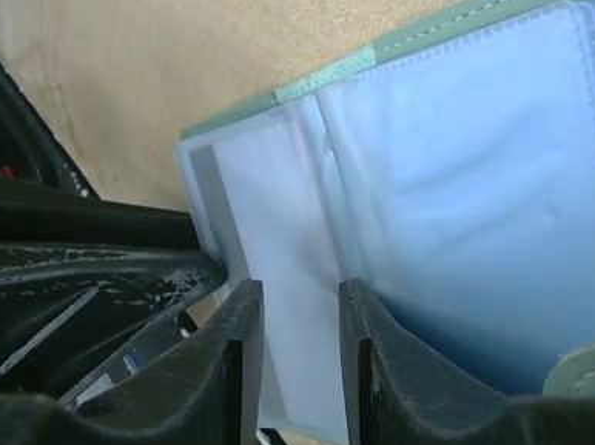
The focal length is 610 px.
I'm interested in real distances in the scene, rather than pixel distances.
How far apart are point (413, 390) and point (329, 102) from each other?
75 millimetres

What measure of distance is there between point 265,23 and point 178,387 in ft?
0.34

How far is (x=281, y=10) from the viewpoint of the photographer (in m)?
0.15

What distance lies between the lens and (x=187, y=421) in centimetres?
6.4

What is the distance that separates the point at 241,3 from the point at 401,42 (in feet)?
0.20

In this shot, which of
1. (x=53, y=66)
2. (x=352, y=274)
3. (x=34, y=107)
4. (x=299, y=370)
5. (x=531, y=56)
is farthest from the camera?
(x=34, y=107)

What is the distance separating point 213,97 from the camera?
0.613 feet

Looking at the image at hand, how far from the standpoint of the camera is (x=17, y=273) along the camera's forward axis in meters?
0.16

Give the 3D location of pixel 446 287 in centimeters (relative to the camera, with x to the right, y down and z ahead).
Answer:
(3.0, 1.3, 12.1)

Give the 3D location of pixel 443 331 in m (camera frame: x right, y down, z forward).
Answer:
(0.030, 0.023, 0.125)

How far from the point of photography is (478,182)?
10.7 cm

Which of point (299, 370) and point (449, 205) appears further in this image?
point (299, 370)

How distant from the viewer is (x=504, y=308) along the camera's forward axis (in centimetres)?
11.1

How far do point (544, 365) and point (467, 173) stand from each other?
0.122ft

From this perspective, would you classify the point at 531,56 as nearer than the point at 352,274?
Yes

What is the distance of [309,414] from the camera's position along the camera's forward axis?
178 millimetres

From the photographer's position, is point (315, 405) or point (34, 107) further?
point (34, 107)

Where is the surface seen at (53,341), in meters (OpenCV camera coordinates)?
(-0.072, 0.035, 0.179)

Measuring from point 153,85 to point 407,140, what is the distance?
0.13 m

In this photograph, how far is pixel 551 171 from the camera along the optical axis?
0.10 meters

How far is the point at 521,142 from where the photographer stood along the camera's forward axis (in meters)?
0.10

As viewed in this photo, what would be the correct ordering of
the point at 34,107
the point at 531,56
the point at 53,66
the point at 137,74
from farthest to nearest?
the point at 34,107 → the point at 53,66 → the point at 137,74 → the point at 531,56
